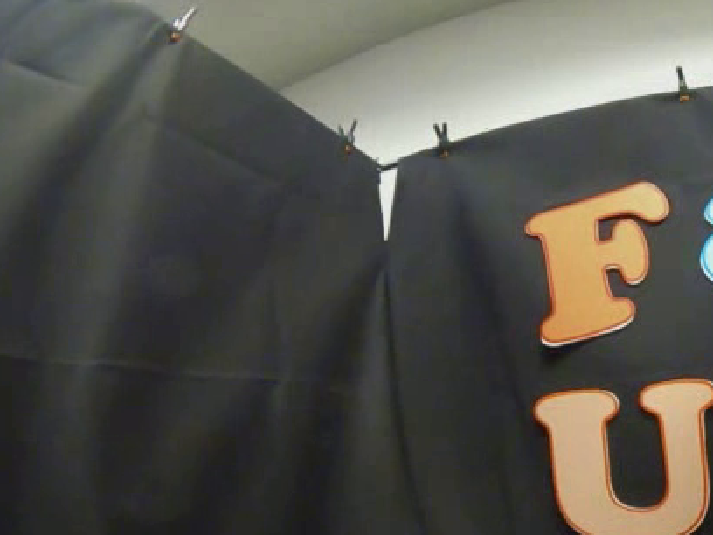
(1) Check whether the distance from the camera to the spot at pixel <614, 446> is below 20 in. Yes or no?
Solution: No
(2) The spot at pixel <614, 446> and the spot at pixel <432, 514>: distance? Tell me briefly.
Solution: About 14.7 in apart.
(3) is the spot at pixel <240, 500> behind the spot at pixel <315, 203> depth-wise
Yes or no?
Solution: No
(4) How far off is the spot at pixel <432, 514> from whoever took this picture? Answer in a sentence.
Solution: I'd say 36.8 in.
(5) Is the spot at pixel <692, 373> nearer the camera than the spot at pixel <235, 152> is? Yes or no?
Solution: Yes
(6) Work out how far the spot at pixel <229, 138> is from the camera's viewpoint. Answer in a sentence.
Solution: The camera is 38.9 in from the spot at pixel <229, 138>.
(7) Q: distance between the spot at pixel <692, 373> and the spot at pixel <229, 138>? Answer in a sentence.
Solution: My estimate is 36.6 in.
